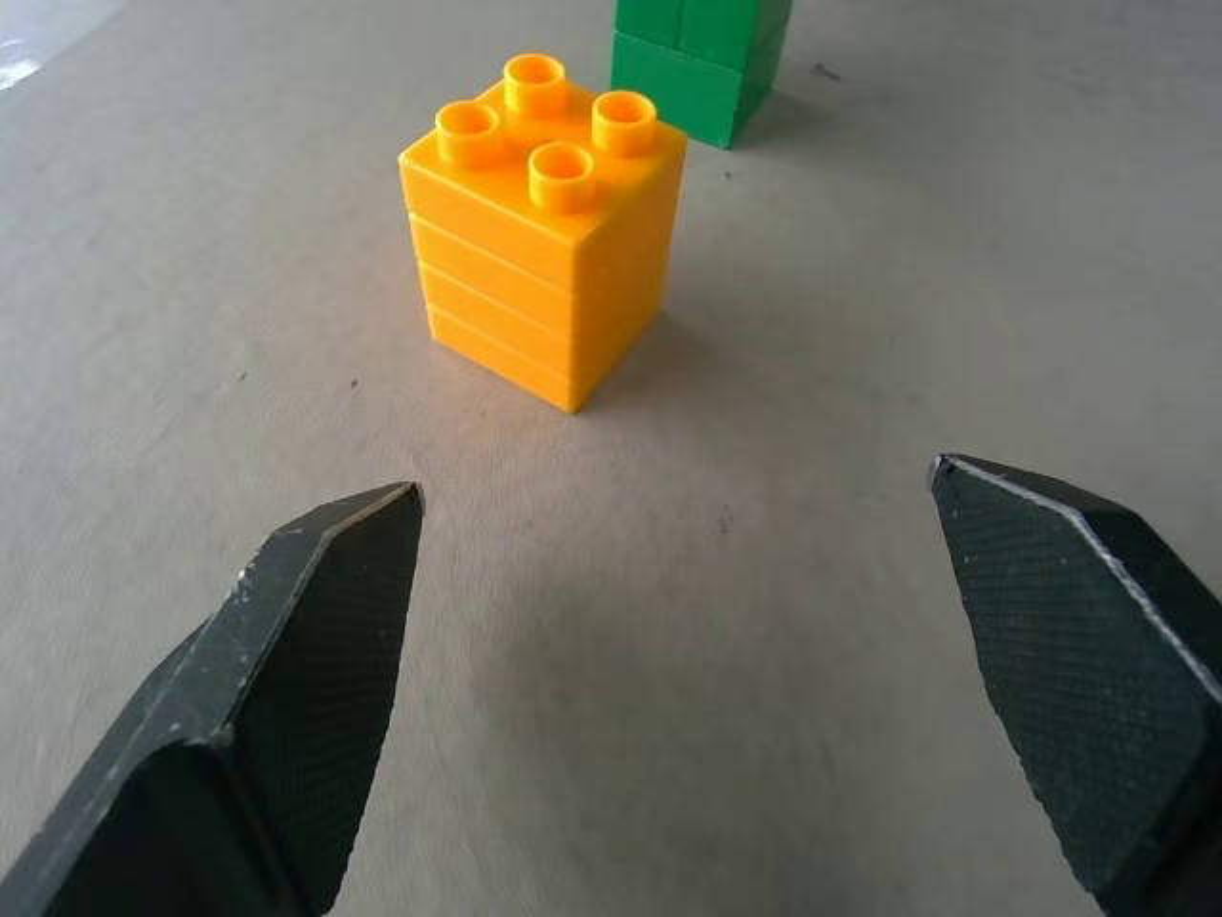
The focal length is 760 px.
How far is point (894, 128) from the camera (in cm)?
18.1
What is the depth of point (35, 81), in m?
0.17
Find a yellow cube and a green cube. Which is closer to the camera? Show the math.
Yellow cube: pixel (545, 249), depth: about 11.1 cm
Green cube: pixel (695, 67), depth: about 16.7 cm
Compare the depths: 11.1 < 16.7
Closer: yellow cube
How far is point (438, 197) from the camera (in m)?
0.12
